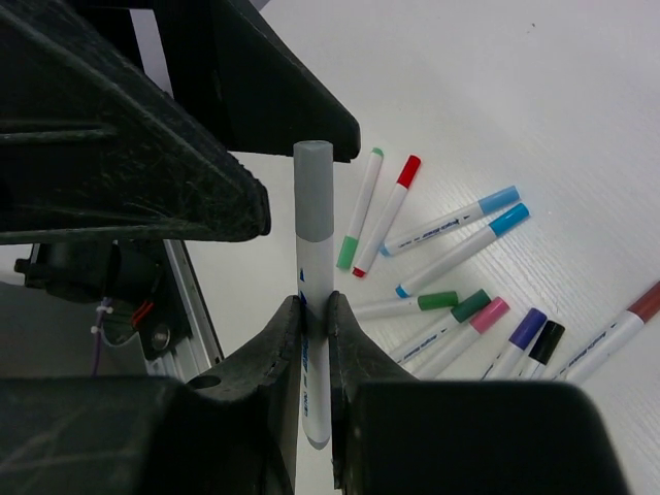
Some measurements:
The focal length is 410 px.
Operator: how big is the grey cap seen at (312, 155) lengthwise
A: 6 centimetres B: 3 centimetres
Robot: B: 3 centimetres
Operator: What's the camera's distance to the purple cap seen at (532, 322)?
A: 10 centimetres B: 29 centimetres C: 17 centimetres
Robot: B: 29 centimetres
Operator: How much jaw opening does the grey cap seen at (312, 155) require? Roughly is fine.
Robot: 1 centimetre
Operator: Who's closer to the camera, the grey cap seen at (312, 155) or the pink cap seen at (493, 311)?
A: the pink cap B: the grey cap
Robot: B: the grey cap
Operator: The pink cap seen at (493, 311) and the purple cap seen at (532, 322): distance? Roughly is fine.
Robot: 3 centimetres
